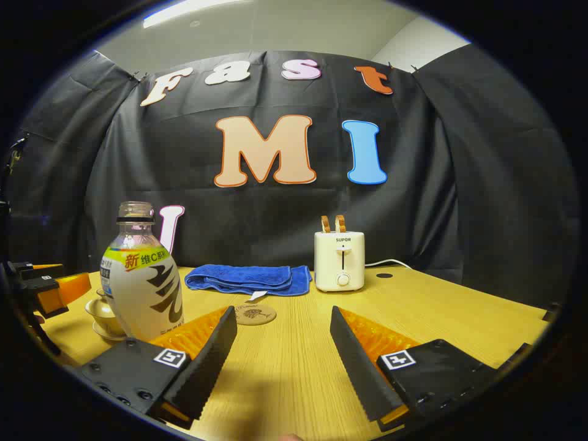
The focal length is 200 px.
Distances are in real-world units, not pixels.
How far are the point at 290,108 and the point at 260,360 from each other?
0.90m

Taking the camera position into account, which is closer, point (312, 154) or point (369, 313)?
point (369, 313)

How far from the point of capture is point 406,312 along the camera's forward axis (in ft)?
0.99

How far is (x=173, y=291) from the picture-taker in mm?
121

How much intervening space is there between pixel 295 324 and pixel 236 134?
0.74m

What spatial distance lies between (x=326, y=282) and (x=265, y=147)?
1.847 feet

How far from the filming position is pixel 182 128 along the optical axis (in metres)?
0.64

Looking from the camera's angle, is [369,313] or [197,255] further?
[197,255]

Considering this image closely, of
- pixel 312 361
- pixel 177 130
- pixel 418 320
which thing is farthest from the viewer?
pixel 177 130

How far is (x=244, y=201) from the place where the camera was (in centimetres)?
68.7

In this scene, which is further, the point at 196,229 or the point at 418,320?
the point at 196,229

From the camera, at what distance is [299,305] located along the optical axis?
0.39 meters

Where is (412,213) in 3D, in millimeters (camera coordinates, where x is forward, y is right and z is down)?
(680, 476, -35)

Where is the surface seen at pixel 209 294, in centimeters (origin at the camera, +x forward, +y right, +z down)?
(42.5, -21.3, 21.0)

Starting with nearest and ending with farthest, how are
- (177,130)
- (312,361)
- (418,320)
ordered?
(312,361)
(418,320)
(177,130)

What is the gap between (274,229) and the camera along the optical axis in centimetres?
69.0

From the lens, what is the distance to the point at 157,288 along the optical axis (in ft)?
0.34

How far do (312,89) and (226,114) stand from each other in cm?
40.6

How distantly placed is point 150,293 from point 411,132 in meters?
0.99

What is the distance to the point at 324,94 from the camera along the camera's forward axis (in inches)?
27.36

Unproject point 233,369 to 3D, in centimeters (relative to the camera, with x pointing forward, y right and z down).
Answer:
(16.7, -7.4, 21.1)

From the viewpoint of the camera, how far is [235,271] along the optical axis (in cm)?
55.4

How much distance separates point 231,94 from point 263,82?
170 mm
